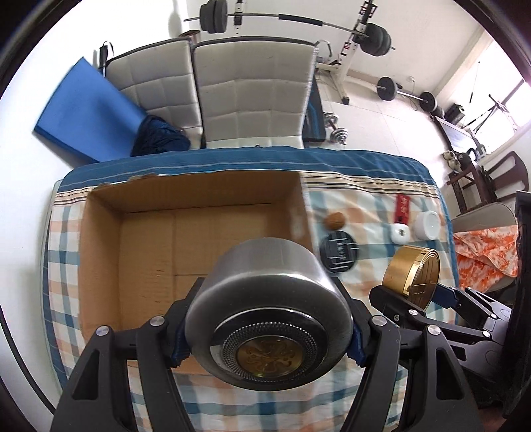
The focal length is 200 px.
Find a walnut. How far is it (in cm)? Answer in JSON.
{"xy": [335, 220], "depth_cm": 35.2}
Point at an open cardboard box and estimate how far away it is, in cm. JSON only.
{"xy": [99, 239], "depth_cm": 25.1}
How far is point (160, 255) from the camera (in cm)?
31.7
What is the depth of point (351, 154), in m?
0.413
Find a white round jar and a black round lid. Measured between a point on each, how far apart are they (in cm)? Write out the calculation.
White round jar: at (428, 226), depth ~ 35.0 cm
Black round lid: at (338, 252), depth ~ 33.1 cm
Difference across the image ~ 24.2 cm
Depth difference = 35.0 - 33.1 = 1.9 cm
Straight-line distance = sqrt(difference across the image**2 + depth difference**2) = sqrt(24.2**2 + 1.9**2) = 24.3 cm
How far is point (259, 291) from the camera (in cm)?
6.8
